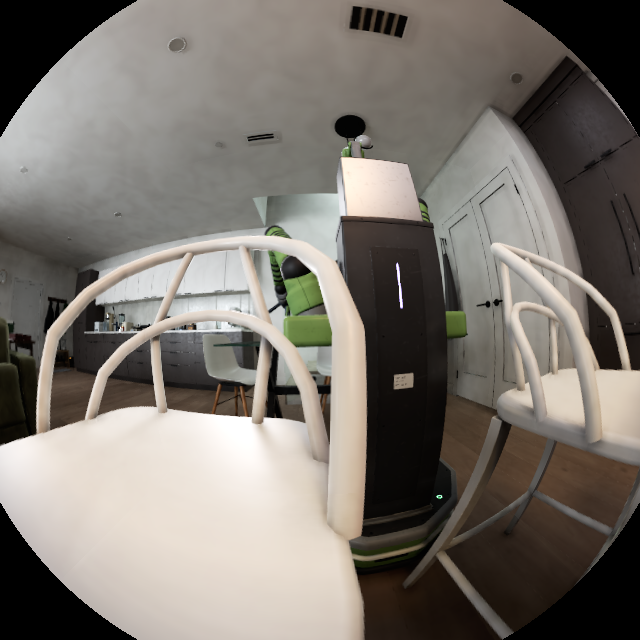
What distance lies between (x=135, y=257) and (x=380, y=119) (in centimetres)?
513.3

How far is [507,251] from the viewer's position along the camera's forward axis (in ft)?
0.785

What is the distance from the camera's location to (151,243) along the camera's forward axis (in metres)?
3.484

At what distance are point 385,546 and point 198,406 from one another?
2426 millimetres

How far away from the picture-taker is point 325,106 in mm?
1304

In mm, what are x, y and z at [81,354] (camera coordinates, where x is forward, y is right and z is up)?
(2777, -5216, -755)

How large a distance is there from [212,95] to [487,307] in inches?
120.76

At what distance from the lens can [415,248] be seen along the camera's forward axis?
18.43 inches

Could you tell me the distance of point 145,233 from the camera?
119.81 inches

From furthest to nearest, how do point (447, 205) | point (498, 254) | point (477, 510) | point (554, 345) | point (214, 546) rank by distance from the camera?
point (447, 205), point (477, 510), point (554, 345), point (498, 254), point (214, 546)

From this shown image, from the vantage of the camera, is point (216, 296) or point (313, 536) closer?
point (313, 536)

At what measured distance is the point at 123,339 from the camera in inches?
112.54

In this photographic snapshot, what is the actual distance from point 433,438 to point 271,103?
239.0 cm

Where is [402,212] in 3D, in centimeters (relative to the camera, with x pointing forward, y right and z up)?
(49.2, 20.9, 27.3)

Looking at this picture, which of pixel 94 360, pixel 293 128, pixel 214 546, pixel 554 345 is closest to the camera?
pixel 214 546

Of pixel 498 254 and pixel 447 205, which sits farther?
pixel 447 205

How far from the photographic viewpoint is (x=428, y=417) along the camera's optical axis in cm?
43.9

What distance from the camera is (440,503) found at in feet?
1.395

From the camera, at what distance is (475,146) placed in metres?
1.318

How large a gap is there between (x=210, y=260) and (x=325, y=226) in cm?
207.4

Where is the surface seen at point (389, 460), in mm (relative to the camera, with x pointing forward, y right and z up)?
(426, 161, -326)

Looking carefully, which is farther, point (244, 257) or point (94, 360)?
point (94, 360)

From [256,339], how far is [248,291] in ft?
2.600
